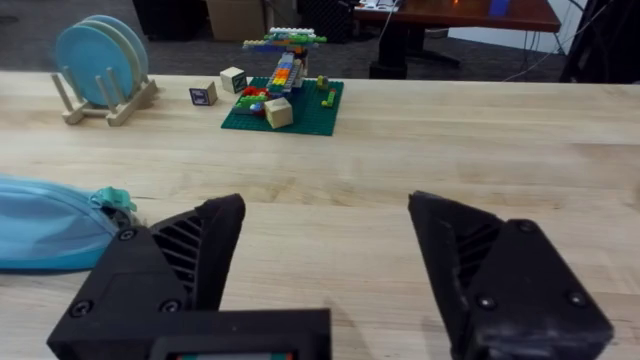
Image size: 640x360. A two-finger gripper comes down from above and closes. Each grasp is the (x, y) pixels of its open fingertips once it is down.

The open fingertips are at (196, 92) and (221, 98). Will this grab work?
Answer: Yes

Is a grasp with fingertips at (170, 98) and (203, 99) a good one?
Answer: No

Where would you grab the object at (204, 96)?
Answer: [[185, 100], [223, 94]]

